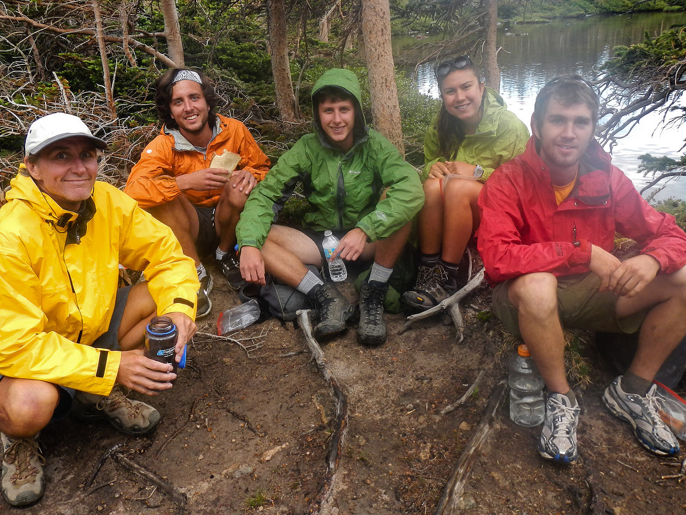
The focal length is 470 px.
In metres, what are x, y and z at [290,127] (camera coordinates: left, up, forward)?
(0.79, 1.95, 7.03)

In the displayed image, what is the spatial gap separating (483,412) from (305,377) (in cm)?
122

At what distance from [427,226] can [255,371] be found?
5.72ft

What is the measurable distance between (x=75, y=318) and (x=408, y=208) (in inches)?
92.1

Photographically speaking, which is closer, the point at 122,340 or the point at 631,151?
the point at 122,340

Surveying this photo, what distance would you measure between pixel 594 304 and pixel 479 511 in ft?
4.27

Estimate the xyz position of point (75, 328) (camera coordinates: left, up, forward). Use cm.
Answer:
(154, -41, 264)

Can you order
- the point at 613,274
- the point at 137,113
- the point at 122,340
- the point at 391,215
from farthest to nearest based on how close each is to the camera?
1. the point at 137,113
2. the point at 391,215
3. the point at 122,340
4. the point at 613,274

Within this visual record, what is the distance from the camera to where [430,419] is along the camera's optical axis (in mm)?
2898

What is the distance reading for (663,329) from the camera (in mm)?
2553

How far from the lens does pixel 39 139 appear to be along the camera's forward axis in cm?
230

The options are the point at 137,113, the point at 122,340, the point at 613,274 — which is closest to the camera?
the point at 613,274

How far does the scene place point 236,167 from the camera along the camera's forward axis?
4.27m

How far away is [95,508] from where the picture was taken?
7.82 ft

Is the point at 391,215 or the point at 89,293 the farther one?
the point at 391,215

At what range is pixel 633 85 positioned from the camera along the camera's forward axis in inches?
177

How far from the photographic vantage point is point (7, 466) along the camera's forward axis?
8.09 ft

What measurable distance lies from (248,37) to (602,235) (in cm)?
932

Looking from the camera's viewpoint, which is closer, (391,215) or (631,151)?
(391,215)

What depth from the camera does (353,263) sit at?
4.30m

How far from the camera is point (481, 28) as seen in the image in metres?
7.25

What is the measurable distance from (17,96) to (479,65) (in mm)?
8299

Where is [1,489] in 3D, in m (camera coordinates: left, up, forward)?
(1.82, -1.24, 2.44)
